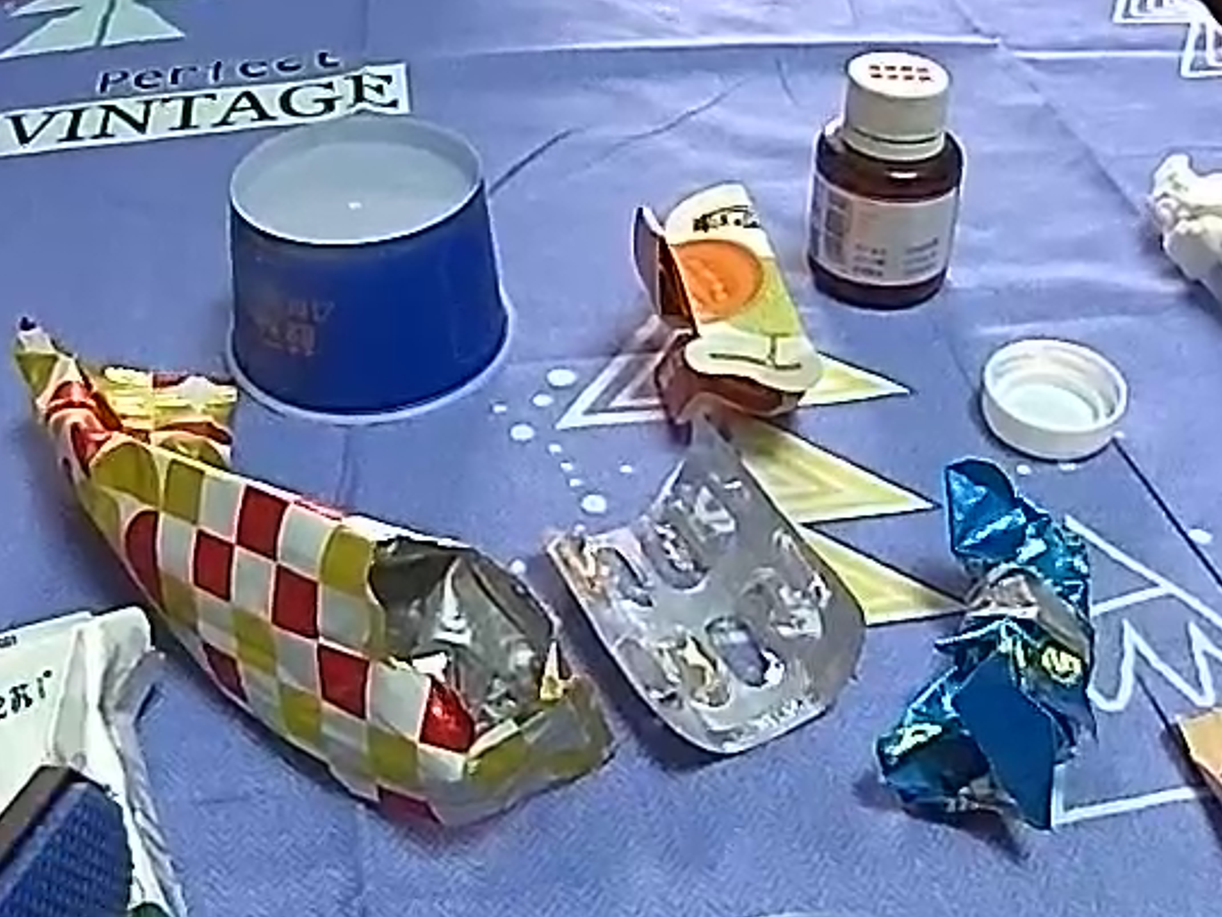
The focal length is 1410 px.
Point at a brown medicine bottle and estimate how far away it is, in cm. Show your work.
Position in the image: (885, 172)
Edges: (877, 307), (898, 50)
Size in pixels = sqrt((898 - 877)^2 + (307 - 50)^2) = 258 px
Physical size ≈ 7.7 cm
Distance from the camera = focal length * physical size / size in pixels = 1410 * 7.7 / 258 = 42.1 cm
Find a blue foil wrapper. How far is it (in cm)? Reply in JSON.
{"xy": [986, 737], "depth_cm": 26.7}
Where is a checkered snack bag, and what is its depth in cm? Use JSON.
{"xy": [390, 655], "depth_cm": 25.8}
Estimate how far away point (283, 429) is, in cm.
37.0
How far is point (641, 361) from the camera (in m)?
0.400
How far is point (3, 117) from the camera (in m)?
0.513
